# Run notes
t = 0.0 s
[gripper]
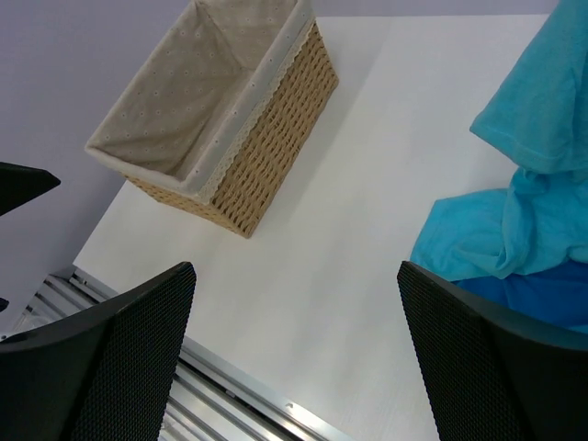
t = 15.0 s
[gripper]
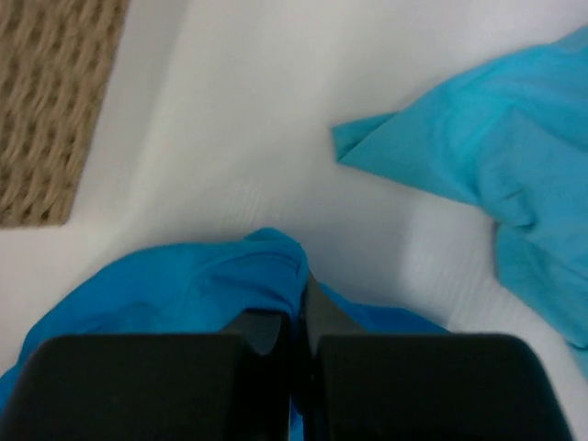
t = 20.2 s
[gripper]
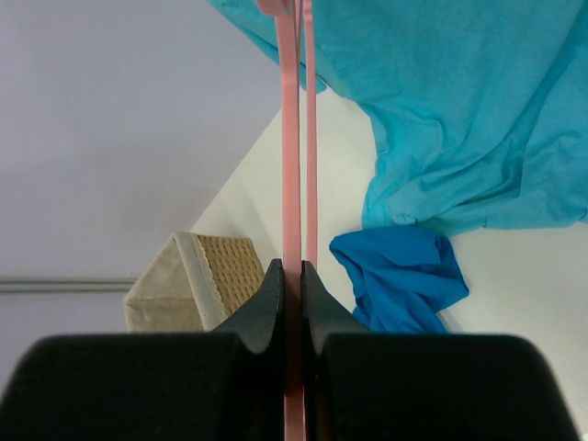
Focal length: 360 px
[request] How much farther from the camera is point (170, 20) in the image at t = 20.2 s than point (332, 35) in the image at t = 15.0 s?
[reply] 0.296 metres
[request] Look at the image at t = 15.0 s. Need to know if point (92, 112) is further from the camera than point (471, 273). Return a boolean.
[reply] true
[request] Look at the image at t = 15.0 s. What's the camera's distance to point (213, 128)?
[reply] 0.278 metres
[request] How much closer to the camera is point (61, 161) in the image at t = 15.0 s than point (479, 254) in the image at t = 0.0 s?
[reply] 0.136 metres
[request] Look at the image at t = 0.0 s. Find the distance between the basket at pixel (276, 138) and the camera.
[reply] 0.572 metres
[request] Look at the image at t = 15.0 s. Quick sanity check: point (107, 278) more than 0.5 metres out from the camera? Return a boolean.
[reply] false
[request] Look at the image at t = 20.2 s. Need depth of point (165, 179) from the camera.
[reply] 0.797 metres
